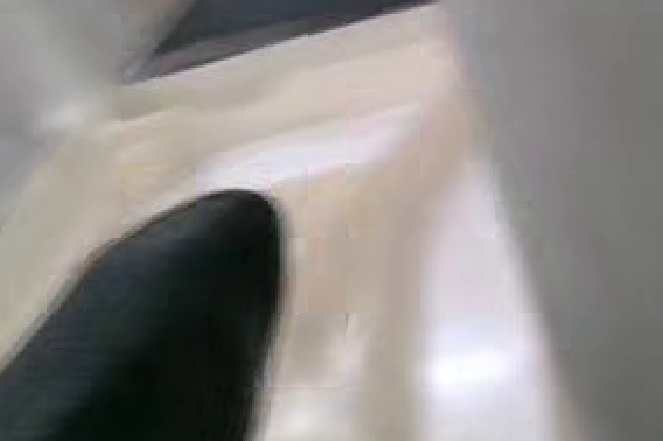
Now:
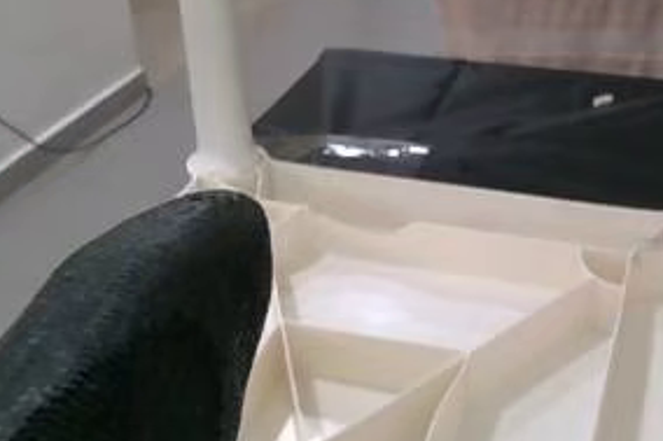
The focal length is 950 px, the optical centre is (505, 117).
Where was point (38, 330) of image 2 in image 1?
on the gripper
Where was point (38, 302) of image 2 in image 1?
on the gripper
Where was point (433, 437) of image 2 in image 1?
hidden
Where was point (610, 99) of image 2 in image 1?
out of view
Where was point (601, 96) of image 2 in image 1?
out of view
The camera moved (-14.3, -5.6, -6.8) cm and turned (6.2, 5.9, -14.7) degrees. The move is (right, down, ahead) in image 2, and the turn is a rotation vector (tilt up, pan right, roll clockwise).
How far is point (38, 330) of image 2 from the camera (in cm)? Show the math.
Match in image 1: it moves with the camera, so can't triangulate
Estimated depth ≈ 7.3 cm
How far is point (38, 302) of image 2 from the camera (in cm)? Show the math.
Match in image 1: it moves with the camera, so can't triangulate
Estimated depth ≈ 8.0 cm
